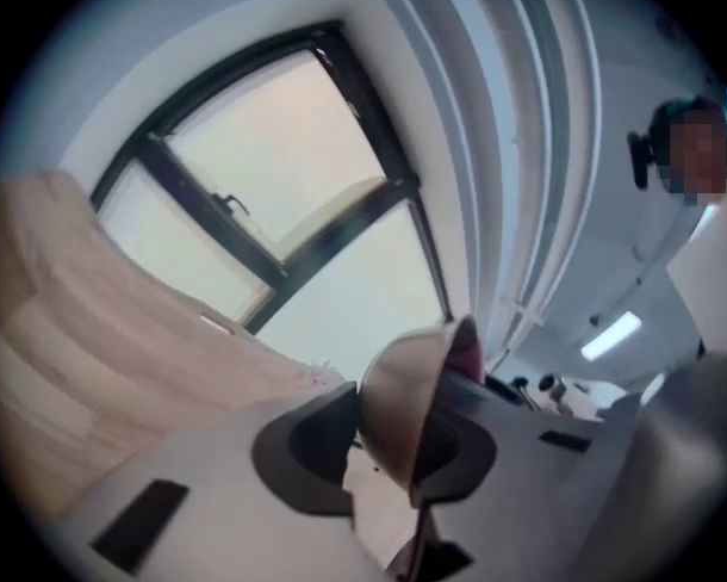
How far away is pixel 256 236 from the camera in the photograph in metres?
0.726

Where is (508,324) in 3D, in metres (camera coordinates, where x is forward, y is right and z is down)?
(1.497, 1.461, 0.338)

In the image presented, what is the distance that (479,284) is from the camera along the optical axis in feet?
4.511

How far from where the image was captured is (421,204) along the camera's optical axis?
100.9 centimetres

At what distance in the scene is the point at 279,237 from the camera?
78.3 cm

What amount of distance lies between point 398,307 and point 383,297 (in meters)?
0.226

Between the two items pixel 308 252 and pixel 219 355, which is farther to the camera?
pixel 308 252

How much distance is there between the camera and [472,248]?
1.034 metres

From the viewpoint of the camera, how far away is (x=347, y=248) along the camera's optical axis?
96.3 cm

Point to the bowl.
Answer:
(397, 392)

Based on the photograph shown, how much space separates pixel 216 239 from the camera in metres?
0.595

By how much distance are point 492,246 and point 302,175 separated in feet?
4.040

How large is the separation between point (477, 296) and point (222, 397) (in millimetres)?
1832

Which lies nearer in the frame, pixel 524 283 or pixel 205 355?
pixel 205 355

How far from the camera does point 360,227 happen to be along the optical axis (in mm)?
849

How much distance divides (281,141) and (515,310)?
1917 mm

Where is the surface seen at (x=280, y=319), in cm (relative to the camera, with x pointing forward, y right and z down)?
(92.2, -45.0, 15.1)

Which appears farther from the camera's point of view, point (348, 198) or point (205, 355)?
point (348, 198)
